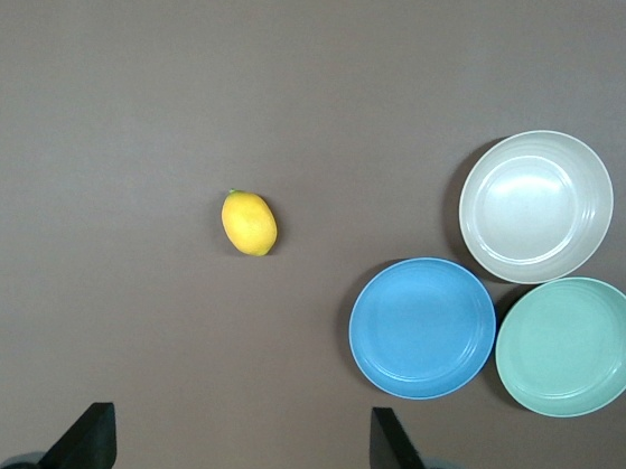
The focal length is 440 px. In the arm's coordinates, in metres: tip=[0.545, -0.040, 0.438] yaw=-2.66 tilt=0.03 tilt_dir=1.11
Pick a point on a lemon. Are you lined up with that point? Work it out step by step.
Lemon: pixel (249, 221)
Going straight down, the gripper lands at: (272, 275)
Gap right in the image ≈ -0.025 m
Gap up in the image ≈ 0.076 m
Image right, in the arm's axes = (cos(yaw), sin(yaw)) = (cos(-2.66), sin(-2.66)) = (-0.886, -0.463)
Image up, in the arm's axes = (-sin(yaw), cos(yaw)) = (0.463, -0.886)
Move = gap right × image right + gap up × image up = -0.025 × (-0.886, -0.463) + 0.076 × (0.463, -0.886) = (0.057, -0.056) m
Target = tip + move = (0.545, -0.040) + (0.057, -0.056) = (0.602, -0.096) m
Length of the move = √(0.057² + (-0.056)²) = 0.080 m
Lined up (within 0.02 m)? 0.080 ≥ 0.02, so no
